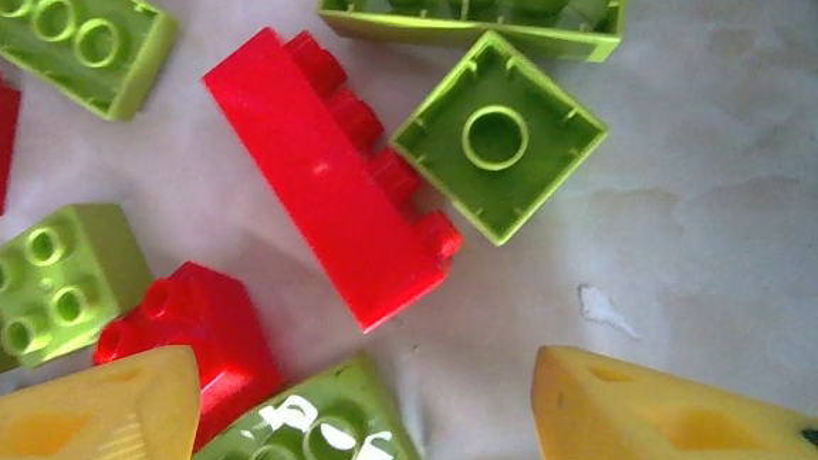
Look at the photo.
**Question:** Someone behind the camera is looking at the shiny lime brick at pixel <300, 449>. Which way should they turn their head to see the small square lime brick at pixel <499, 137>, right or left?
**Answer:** right

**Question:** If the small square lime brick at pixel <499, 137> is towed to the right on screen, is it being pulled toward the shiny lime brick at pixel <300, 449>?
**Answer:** no

